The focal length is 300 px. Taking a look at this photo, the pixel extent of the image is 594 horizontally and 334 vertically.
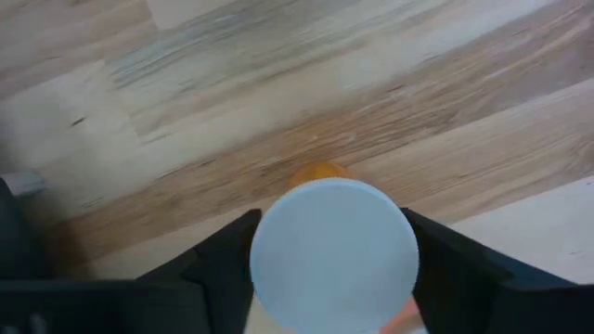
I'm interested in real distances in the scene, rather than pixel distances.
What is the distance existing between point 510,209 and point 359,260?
4.21 inches

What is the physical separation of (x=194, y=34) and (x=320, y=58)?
57 millimetres

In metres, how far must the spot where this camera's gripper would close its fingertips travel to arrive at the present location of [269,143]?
0.050

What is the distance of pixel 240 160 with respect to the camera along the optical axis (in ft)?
0.465

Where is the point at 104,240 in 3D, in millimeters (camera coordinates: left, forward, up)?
(98, 150, -36)

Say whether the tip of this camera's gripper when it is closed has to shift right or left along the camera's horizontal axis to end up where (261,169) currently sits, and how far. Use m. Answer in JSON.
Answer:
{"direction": "left", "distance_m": 0.028}

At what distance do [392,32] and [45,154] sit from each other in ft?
0.566

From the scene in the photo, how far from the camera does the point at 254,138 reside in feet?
0.460

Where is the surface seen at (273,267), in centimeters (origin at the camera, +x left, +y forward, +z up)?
(0.7, 7.9, -2.6)

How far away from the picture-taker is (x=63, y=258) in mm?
152

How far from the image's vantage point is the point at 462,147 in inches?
5.46

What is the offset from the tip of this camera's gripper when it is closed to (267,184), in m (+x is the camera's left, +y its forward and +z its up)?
(0.025, 0.034, 0.012)

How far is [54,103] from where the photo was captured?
13.9 centimetres

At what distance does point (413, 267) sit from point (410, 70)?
0.091 meters

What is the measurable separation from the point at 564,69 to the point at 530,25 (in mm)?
25

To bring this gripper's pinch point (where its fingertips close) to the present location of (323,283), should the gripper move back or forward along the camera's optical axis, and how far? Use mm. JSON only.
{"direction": "back", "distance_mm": 30}

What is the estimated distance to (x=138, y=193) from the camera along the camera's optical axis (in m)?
0.145

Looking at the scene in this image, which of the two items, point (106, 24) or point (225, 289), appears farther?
point (106, 24)

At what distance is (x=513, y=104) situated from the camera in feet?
0.444

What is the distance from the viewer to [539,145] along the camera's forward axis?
0.452ft

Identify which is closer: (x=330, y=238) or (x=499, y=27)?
(x=330, y=238)

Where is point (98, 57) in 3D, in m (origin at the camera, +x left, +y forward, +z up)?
(0.092, 0.136, 0.051)

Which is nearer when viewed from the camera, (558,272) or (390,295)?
(390,295)

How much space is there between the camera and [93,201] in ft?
0.481

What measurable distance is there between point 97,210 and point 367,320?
13.7 centimetres
